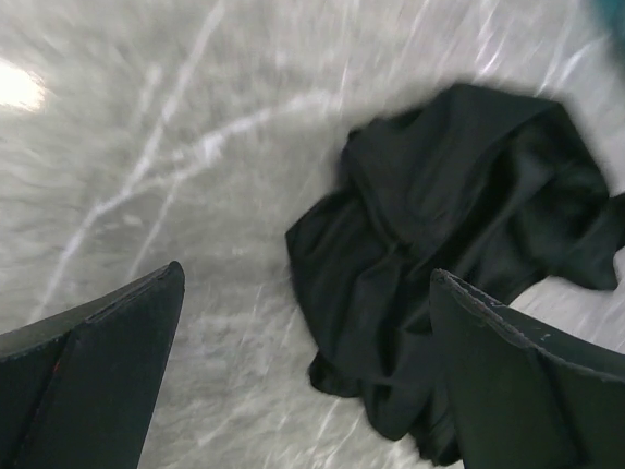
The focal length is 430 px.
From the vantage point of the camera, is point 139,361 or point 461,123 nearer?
point 139,361

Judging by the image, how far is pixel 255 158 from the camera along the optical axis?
246 millimetres

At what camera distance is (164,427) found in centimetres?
24.0

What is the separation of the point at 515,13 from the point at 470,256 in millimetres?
221

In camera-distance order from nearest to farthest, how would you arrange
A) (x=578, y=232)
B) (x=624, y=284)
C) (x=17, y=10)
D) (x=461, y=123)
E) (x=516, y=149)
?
(x=17, y=10) < (x=461, y=123) < (x=516, y=149) < (x=578, y=232) < (x=624, y=284)

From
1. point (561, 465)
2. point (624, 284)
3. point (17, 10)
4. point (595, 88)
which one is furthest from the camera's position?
point (624, 284)

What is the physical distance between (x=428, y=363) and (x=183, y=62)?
222 millimetres

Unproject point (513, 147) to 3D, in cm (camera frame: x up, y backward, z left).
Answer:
(6.2, -29.9, -14.4)

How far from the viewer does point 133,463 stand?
0.376 ft

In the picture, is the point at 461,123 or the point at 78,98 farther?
the point at 461,123

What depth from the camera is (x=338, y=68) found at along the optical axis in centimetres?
26.6

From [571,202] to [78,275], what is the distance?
0.392 metres

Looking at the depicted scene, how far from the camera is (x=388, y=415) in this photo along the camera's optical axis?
28.5cm

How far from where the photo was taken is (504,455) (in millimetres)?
87

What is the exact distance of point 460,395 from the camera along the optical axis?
0.376 ft

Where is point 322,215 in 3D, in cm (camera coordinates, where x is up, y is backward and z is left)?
(1.2, -26.3, -0.6)

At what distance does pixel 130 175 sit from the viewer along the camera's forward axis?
0.211 metres

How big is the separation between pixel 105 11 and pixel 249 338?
7.39 inches

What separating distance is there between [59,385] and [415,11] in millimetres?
307

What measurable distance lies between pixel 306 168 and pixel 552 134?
200 millimetres

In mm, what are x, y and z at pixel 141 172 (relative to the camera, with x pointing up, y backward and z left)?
(31, -214, 86)

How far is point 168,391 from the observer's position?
238 millimetres
